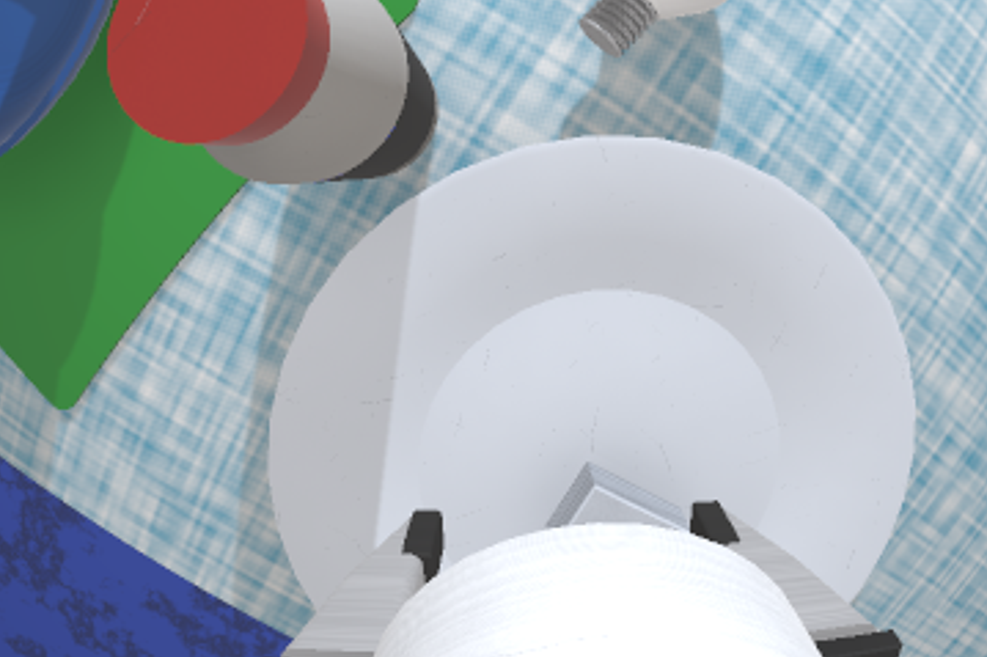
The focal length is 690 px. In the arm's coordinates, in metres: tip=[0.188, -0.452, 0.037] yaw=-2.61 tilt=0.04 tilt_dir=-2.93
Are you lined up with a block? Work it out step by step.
Block: at (614, 504)
Spot straight below the gripper: (550, 441)
Gap right in the picture ≈ 0.019 m
Gap up in the picture ≈ -0.015 m
Picture right, in the arm's axes = (cos(yaw), sin(yaw)) = (cos(-2.61), sin(-2.61)) = (-0.862, -0.507)
Picture up, in the arm's axes = (-sin(yaw), cos(yaw)) = (0.507, -0.862)
Move = gap right × picture right + gap up × picture up = 0.019 × (-0.862, -0.507) + (-0.015) × (0.507, -0.862) = (-0.024, 0.003) m
New position = tip + move = (0.188, -0.452) + (-0.024, 0.003) = (0.164, -0.449) m
Distance to move = √((-0.024)² + 0.003²) = 0.024 m
Lined up (within 0.02 m)? 0.024 ≥ 0.02, so no
